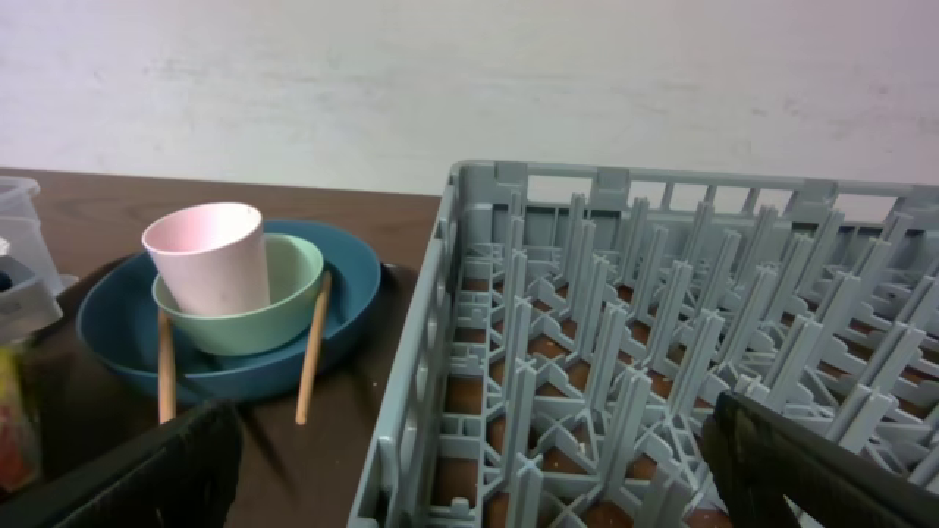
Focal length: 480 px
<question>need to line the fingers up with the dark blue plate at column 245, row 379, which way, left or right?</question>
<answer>left</answer>
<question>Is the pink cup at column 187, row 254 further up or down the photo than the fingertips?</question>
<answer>up</answer>
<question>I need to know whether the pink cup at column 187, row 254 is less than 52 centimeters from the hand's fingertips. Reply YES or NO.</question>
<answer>YES</answer>
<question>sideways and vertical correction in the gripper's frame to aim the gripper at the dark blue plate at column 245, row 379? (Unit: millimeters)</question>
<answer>left: 131 millimeters / down: 108 millimeters</answer>
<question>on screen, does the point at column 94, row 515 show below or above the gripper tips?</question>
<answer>below</answer>
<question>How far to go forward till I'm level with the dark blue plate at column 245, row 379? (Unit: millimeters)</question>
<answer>about 153 millimeters</answer>
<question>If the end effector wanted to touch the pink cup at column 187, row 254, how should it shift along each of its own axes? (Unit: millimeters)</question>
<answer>left: 175 millimeters / down: 47 millimeters / forward: 198 millimeters</answer>
